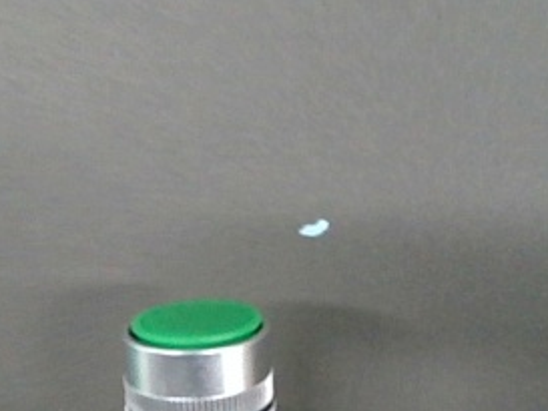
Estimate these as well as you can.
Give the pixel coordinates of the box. I can't tell, because I don't see any box.
Guess how far the spot at pixel (382, 169) is from the lens. Measure in inches. Close to 7.5 in.
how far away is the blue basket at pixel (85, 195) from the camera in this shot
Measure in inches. I'd need a view that shows the blue basket, and this one doesn't.
Point to a green cap. (197, 325)
